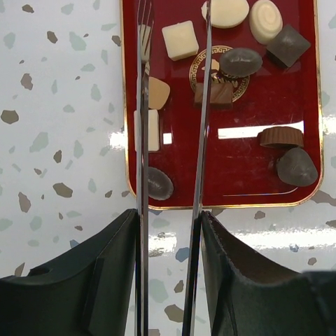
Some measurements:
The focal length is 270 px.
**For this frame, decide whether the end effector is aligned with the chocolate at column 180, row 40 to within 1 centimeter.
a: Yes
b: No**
b

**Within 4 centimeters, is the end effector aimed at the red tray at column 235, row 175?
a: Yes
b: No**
b

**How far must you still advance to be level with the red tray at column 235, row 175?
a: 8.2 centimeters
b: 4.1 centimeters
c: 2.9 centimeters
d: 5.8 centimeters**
a

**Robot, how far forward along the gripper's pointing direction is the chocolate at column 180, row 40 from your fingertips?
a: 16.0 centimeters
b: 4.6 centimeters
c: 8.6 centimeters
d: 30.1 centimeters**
a

